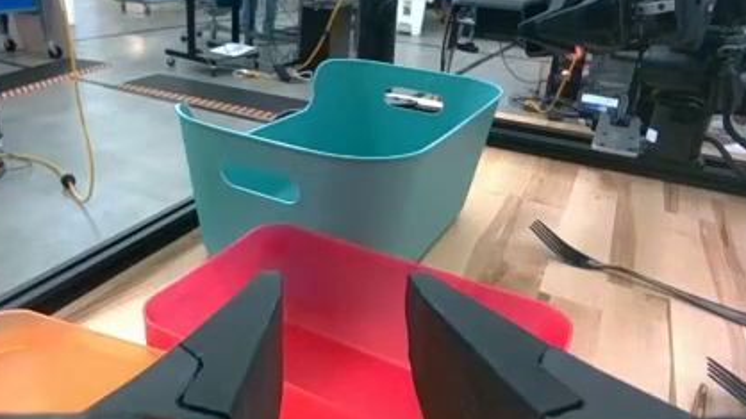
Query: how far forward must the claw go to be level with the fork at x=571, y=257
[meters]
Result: around 0.335 m
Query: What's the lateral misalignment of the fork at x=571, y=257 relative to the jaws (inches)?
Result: 8.6 in to the right
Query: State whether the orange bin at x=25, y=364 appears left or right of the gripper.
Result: left
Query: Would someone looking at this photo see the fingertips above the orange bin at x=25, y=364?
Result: yes
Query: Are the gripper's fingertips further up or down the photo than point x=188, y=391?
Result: up
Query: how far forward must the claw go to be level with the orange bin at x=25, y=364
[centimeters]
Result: around 12.4 cm
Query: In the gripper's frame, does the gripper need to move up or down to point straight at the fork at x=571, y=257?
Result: down
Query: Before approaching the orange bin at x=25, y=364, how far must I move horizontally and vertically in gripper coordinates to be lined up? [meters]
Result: 0.134 m to the left and 0.108 m down
